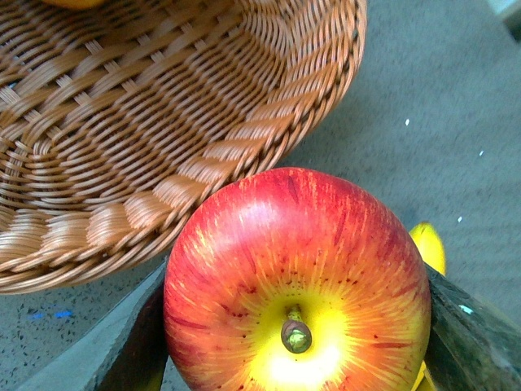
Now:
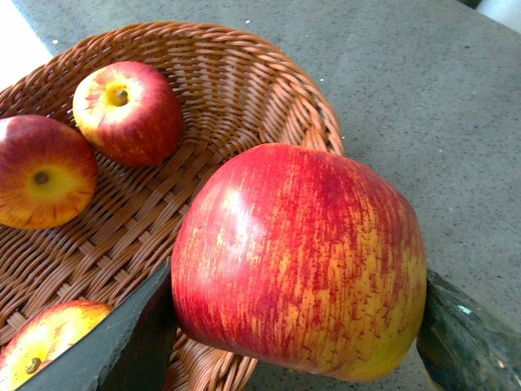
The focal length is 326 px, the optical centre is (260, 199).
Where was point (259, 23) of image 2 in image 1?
out of view
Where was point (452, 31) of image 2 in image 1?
out of view
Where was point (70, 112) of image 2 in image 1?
out of view
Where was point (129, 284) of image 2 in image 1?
[136, 96]
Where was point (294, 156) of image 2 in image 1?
moved
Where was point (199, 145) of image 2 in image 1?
out of view
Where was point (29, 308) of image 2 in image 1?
[22, 88]
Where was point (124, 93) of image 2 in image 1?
out of view
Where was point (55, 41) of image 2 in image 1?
out of view
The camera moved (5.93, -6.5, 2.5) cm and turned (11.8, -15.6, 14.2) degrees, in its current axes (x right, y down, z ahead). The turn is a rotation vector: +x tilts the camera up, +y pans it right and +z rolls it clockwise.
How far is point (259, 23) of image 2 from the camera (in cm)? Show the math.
Match in image 1: out of view, so can't triangulate
Depth ≈ 34.6 cm
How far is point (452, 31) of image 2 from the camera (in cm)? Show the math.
Match in image 1: out of view, so can't triangulate
Depth ≈ 35.3 cm
